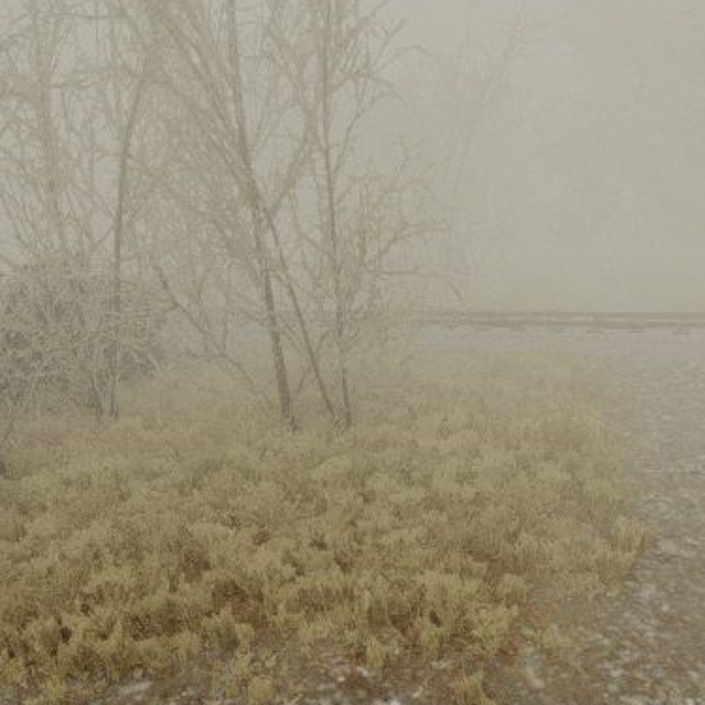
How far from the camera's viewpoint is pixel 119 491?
8987 mm

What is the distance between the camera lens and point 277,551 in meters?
6.88

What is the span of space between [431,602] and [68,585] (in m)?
3.90

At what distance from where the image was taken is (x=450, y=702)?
4.69 m

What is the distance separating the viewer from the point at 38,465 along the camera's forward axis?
404 inches

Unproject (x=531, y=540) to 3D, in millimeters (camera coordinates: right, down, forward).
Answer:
(2040, 2161, 6491)

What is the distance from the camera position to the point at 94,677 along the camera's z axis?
5.41 metres

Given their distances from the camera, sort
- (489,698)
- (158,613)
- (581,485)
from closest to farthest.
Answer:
1. (489,698)
2. (158,613)
3. (581,485)

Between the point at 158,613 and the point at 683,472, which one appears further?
the point at 683,472

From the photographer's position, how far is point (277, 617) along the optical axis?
5.65 meters

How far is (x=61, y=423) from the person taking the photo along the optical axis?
11.5 m

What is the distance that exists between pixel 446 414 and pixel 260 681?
23.3ft

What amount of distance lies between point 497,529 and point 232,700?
3490 millimetres

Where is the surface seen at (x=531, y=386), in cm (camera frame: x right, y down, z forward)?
(408, 84, 1348)

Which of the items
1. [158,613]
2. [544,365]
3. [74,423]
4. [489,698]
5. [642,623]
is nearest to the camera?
[489,698]

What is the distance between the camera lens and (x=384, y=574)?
644cm

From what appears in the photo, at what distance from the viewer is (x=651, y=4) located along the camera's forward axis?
34873 millimetres

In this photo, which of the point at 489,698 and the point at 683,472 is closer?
the point at 489,698

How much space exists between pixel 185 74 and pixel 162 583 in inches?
303

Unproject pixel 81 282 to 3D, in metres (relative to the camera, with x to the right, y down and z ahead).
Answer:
(-4.08, -0.95, 9.72)

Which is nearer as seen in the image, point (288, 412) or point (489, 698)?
point (489, 698)

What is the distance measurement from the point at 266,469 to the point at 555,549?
182 inches
